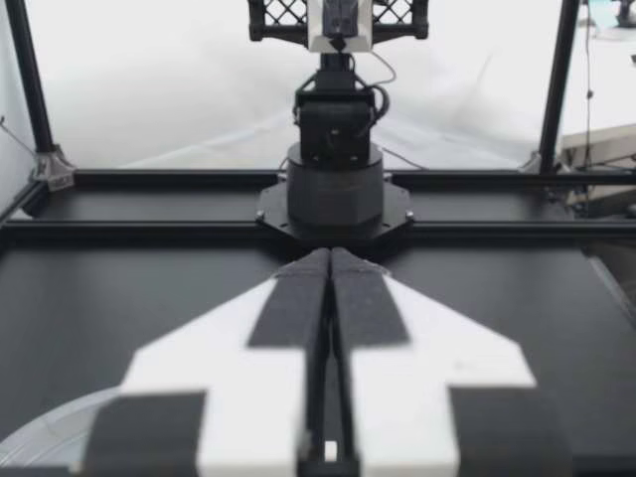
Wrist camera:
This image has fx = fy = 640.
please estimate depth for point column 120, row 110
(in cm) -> 101.2 centimeters
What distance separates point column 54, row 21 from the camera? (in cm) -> 92.4 centimeters
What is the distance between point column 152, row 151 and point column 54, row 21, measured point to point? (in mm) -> 243 millimeters
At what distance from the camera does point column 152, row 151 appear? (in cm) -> 105.7 centimeters
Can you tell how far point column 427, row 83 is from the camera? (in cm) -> 105.4 centimeters
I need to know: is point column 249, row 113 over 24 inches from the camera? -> yes
